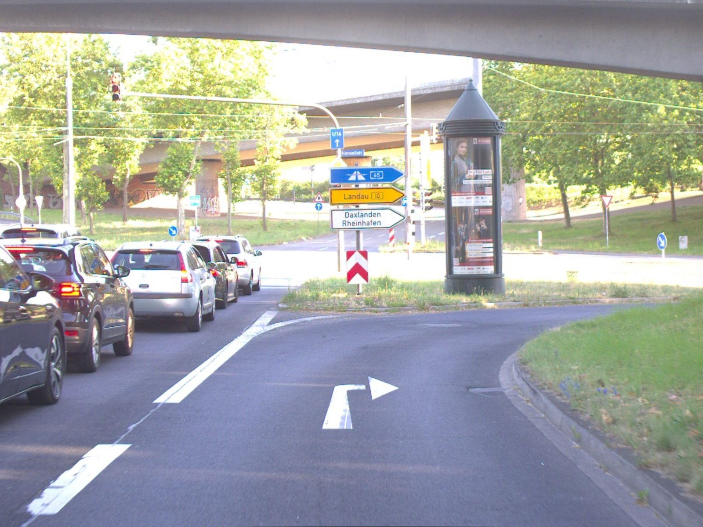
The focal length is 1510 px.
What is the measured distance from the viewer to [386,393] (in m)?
14.6

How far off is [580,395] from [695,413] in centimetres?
179

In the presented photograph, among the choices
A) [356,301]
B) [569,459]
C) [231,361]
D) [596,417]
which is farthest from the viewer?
[356,301]

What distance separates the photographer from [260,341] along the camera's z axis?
70.6ft

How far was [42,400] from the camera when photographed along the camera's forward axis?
13694mm

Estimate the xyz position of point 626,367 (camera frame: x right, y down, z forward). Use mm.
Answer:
(2644, 996, 14440)

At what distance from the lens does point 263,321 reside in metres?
26.6

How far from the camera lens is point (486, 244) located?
1478 inches

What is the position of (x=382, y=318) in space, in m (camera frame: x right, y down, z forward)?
(0.59, 1.02, 28.32)

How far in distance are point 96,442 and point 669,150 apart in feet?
232

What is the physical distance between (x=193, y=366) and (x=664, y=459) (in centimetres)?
936

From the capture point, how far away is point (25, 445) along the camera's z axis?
420 inches

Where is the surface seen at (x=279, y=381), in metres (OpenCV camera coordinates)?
(-0.74, 1.21, 15.53)

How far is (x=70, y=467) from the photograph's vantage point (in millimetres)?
9815

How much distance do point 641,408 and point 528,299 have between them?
24.4 m

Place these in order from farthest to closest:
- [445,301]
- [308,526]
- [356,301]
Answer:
[445,301] > [356,301] > [308,526]

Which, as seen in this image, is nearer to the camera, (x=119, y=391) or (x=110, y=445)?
(x=110, y=445)

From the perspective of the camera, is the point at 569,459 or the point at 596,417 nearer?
the point at 569,459

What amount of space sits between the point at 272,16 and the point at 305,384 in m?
16.2

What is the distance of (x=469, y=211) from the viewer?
37595 millimetres

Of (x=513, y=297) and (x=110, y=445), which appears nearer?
(x=110, y=445)

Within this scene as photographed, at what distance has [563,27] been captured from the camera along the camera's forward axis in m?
28.7

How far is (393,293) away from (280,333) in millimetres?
9669
